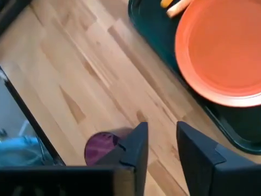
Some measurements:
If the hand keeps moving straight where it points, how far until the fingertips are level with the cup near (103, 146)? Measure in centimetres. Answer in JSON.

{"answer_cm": 16.8}

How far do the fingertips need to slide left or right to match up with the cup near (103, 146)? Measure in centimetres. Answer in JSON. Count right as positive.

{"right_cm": -9.0}

